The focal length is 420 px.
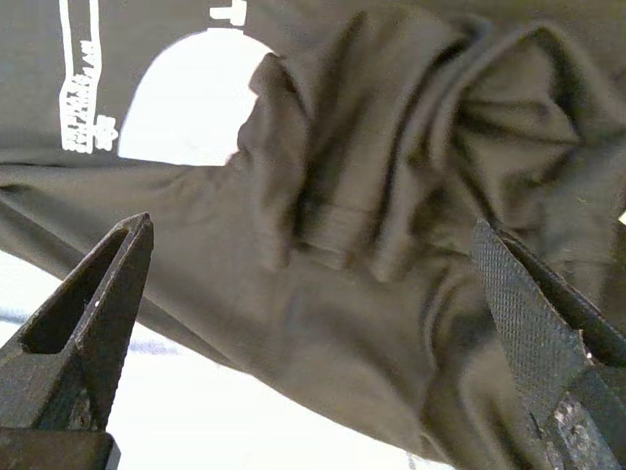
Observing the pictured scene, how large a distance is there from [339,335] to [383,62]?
0.128 meters

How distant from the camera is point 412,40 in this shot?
173mm

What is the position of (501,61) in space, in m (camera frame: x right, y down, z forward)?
(0.067, -0.062, 0.155)

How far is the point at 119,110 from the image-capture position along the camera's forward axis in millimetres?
250

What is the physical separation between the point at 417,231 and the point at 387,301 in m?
0.040

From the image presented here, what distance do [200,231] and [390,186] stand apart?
11.5cm

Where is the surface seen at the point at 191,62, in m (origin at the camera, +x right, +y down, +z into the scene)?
(-0.066, -0.093, 0.220)

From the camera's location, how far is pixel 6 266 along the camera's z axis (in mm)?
315

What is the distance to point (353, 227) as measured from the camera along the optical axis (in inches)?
7.14

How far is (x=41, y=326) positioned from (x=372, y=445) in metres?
0.193

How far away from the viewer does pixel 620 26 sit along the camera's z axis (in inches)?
6.33

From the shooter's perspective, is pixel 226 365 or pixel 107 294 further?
pixel 226 365

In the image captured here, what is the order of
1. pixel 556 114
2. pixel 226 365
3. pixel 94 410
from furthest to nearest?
1. pixel 226 365
2. pixel 556 114
3. pixel 94 410

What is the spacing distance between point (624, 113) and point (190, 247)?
0.670 feet

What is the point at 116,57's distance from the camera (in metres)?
0.244

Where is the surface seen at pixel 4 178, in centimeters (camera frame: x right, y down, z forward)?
(-22.3, -4.1, 28.2)

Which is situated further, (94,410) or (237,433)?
(237,433)

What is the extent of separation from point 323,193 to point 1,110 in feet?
0.885

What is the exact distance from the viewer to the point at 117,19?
0.241 metres

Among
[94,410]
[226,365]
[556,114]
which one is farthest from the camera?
[226,365]

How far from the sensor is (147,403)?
0.919 ft

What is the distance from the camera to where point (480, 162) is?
174 mm
